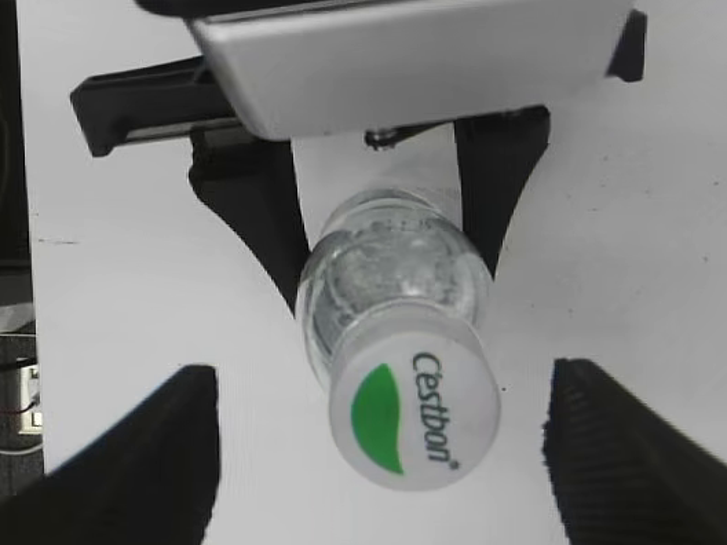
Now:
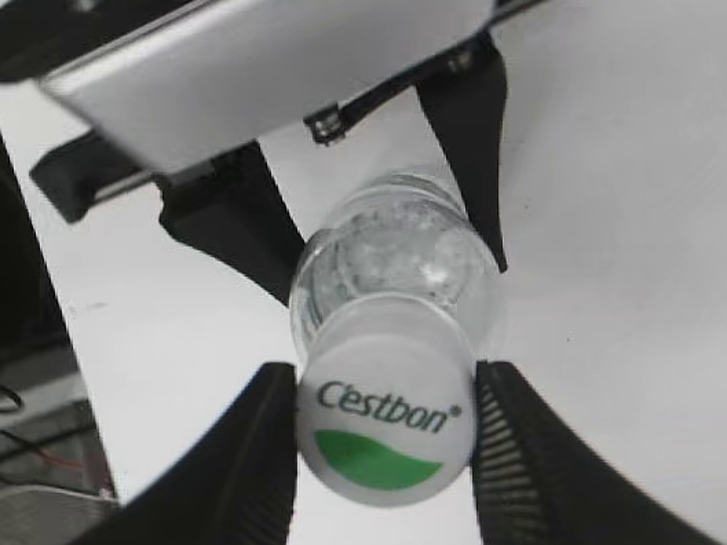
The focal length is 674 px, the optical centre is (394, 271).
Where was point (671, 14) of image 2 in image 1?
[692, 118]
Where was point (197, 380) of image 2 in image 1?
[151, 344]
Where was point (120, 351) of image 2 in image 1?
[80, 295]
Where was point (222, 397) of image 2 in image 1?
[172, 366]
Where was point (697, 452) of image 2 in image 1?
hidden
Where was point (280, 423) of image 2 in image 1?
on the gripper
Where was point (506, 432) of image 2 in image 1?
on the gripper
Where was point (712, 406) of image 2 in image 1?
hidden
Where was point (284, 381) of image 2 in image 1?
on the gripper
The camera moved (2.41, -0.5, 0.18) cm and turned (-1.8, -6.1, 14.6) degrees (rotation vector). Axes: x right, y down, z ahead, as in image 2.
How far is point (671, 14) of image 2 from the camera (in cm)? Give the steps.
In image 1: (692, 118)
Lens distortion: small
Without the rotation = (692, 118) rotated by (1.8, 6.1, -14.6) degrees = (730, 3)
Parallax in x = 730 - 671 = 59 px
Pixels from centre = 730 - 394 = 336 px
Depth = (focal length * move right - pixels from centre * move ahead) / parallax = (674 * 2.41 - 336 * 0.18) / 59 = (1624.34 - 60.48) / 59 = 1563.86 / 59 = 26.5 cm
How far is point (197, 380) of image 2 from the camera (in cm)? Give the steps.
In image 1: (151, 344)
Lens distortion: small
Without the rotation = (151, 344) rotated by (1.8, 6.1, -14.6) degrees = (252, 369)
Parallax in x = 252 - 197 = 55 px
Pixels from centre = 252 - 394 = -142 px
Depth = (focal length * move right - pixels from centre * move ahead) / parallax = (674 * 2.41 - (-142) * 0.18) / 55 = (1624.34 - (-25.56)) / 55 = 1649.9 / 55 = 30.0 cm
